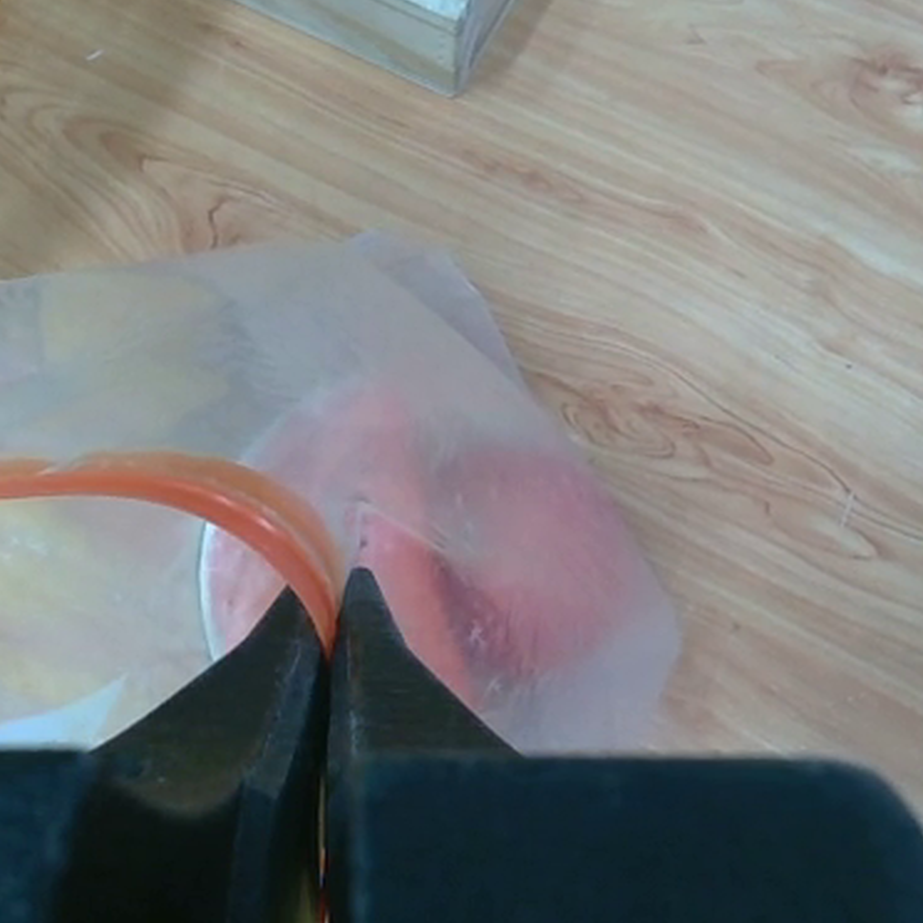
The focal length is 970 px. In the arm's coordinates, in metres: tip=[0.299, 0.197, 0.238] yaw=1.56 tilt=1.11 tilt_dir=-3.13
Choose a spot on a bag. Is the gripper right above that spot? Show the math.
Bag: at (117, 408)
Going straight down, the gripper lands at: (380, 658)
Offset right in the image ≈ -0.106 m
Offset up in the image ≈ 0.099 m
Image right, in the arm's axes = (cos(yaw), sin(yaw)) = (cos(1.56), sin(1.56)) = (0.011, 1.000)
Image up, in the arm's axes = (-sin(yaw), cos(yaw)) = (-1.000, 0.011)
Move = offset right × image right + offset up × image up = -0.106 × (0.011, 1.000) + 0.099 × (-1.000, 0.011) = (-0.100, -0.105) m
Target = tip + move = (0.299, 0.197) + (-0.100, -0.105) = (0.199, 0.092) m
Length of the move = √((-0.100)² + (-0.105)²) = 0.145 m
Lined up (within 0.02 m)? 0.145 ≥ 0.02, so no
